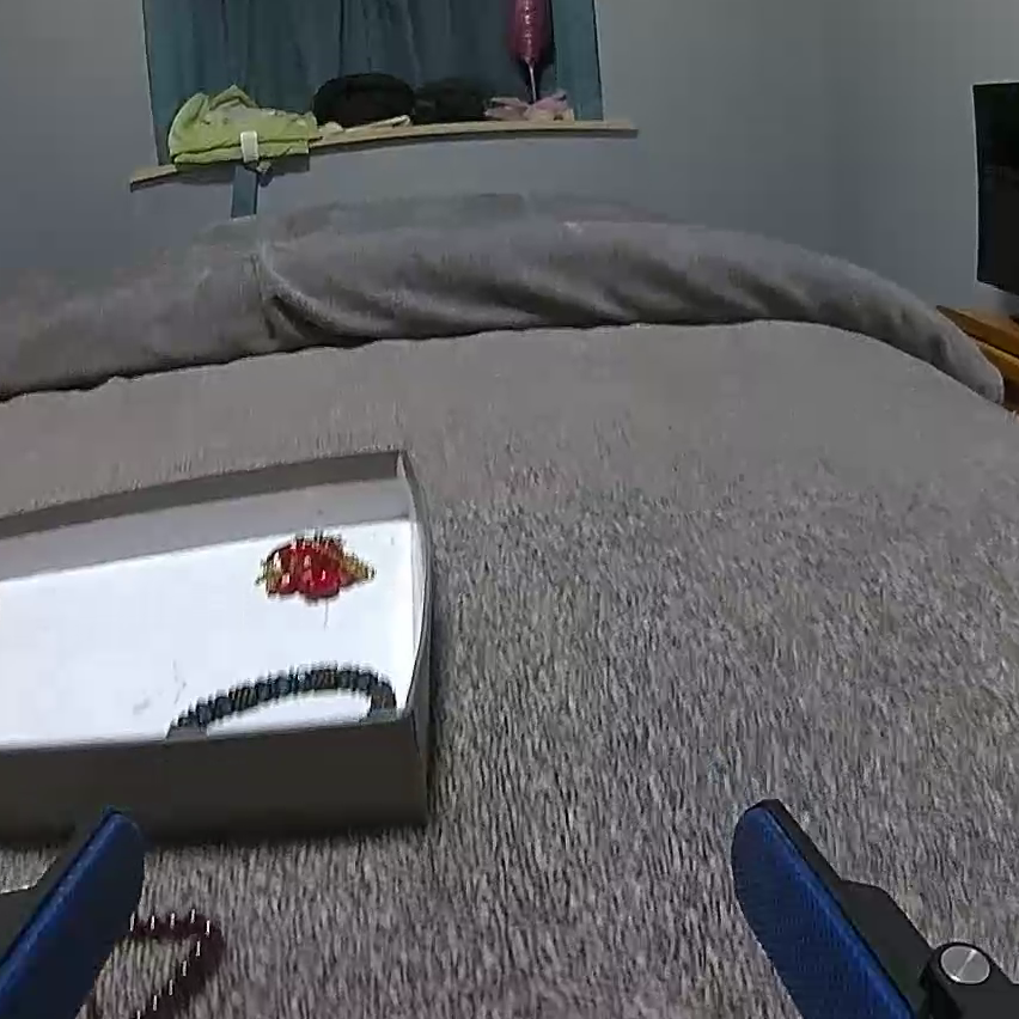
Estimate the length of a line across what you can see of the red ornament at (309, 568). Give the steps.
Physical size: about 4.5 cm
Edge pixels: (257, 582), (361, 556)
Apparent size = sqrt((361 - 257)^2 + (582 - 556)^2) = 107 px
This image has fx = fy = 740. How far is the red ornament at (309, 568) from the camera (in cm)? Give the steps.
Depth = focal length * physical size / apparent size = 740 * 4.5 / 107 = 31.1 cm
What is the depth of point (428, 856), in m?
0.175
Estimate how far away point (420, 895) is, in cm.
16.6
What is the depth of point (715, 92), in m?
1.780
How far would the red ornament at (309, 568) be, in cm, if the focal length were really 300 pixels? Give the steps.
Depth = focal length * physical size / apparent size = 300 * 4.5 / 107 = 12.6 cm
